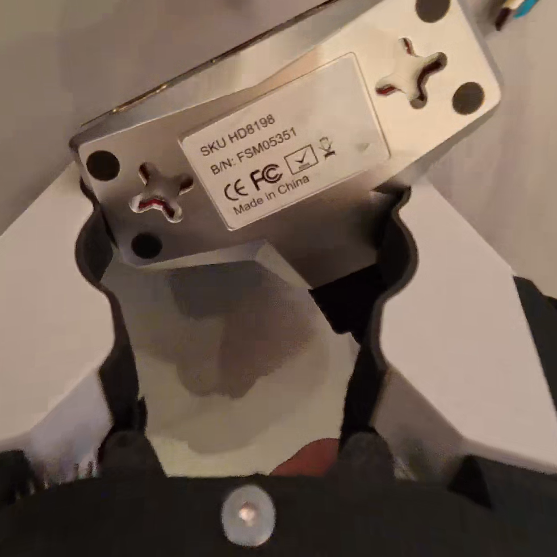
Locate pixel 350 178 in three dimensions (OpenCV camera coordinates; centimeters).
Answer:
(1.6, -2.5, 10.6)

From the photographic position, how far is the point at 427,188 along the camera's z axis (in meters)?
0.12

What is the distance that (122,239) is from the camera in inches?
4.25

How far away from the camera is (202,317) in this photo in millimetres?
174

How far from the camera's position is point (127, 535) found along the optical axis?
52mm

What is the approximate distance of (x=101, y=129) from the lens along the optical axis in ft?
0.31

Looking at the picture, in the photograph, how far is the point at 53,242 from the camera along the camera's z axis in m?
0.09

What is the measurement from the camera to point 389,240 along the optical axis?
10.8cm

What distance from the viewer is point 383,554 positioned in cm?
5.4

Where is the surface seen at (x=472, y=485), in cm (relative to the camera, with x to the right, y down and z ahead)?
(2.4, 2.5, 6.7)

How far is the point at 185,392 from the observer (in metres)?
0.18
